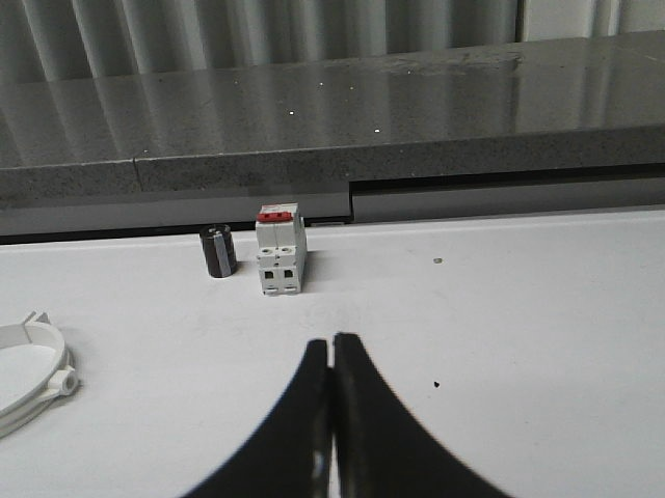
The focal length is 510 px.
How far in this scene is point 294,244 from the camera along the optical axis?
458 mm

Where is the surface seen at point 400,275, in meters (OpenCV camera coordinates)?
(0.066, 0.036, 0.475)

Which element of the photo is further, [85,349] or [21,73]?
[21,73]

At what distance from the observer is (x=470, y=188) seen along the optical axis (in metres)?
0.56

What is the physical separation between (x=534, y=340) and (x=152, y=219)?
434 millimetres

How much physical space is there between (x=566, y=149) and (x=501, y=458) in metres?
0.33

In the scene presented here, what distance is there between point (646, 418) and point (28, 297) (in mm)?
525

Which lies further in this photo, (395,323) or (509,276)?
(509,276)

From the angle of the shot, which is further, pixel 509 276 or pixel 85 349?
pixel 509 276

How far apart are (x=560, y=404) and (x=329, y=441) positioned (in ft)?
0.97

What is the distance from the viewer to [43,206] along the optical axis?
597 mm

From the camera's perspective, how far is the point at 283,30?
1048 millimetres

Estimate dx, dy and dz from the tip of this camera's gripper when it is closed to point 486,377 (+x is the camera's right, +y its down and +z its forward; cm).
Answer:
(10.5, 6.4, 23.4)

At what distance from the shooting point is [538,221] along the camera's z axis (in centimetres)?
54.5

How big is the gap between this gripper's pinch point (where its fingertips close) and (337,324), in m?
0.30

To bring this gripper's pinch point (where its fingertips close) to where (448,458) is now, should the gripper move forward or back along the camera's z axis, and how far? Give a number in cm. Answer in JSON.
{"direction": "back", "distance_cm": 4.7}

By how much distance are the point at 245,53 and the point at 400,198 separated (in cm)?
65.1

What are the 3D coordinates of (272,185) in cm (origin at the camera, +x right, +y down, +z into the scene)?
(-6.1, -5.6, 55.2)

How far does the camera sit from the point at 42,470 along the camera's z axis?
0.32 meters

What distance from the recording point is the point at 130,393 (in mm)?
371

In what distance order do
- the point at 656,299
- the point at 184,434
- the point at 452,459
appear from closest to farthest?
the point at 452,459 < the point at 184,434 < the point at 656,299

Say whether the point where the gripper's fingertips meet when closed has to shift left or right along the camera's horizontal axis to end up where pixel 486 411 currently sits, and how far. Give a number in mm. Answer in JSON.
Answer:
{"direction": "right", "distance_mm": 96}

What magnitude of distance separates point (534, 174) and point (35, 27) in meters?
1.02

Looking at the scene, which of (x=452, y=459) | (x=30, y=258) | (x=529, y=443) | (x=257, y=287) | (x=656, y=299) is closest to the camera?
(x=452, y=459)

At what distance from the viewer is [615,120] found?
1.694ft

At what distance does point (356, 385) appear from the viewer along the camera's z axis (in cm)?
9.0

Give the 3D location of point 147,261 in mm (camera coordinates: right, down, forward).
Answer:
(-194, 27, 547)
